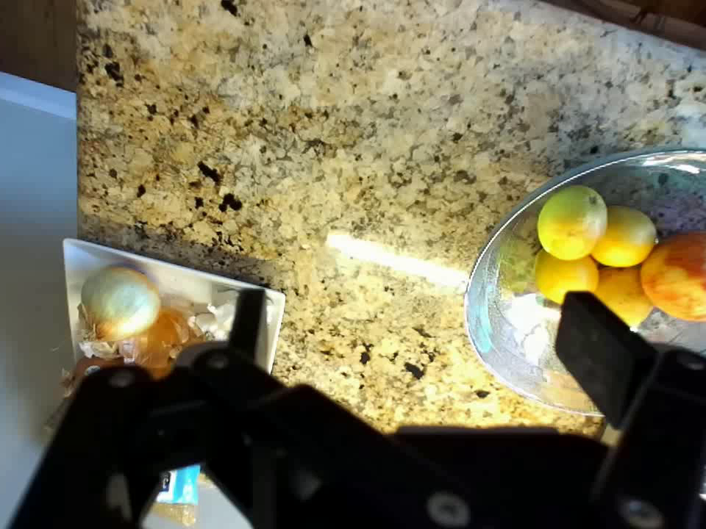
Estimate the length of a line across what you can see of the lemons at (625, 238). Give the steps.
Real size ≈ 5.5 cm
Opposite edges: (615, 266), (637, 210)
Apparent size = √((637 - 615)² + (266 - 210)²) = 60 px
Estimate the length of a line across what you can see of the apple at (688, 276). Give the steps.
Real size ≈ 8.0 cm
Opposite edges: (682, 233), (695, 321)
Apparent size = √((695 - 682)² + (321 - 233)²) = 89 px
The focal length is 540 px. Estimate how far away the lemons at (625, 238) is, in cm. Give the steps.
Depth = focal length × real size / apparent size = 540 × 5.5 / 60 = 49.5 cm
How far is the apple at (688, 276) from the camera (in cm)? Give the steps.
Depth = focal length × real size / apparent size = 540 × 8.0 / 89 = 48.5 cm
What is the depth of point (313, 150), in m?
0.556
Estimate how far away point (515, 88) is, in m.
0.491
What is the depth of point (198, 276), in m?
0.646
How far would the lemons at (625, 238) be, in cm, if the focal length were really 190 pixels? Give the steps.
Depth = focal length × real size / apparent size = 190 × 5.5 / 60 = 17.4 cm
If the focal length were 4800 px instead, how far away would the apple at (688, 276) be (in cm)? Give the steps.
Depth = focal length × real size / apparent size = 4800 × 8.0 / 89 = 431.5 cm
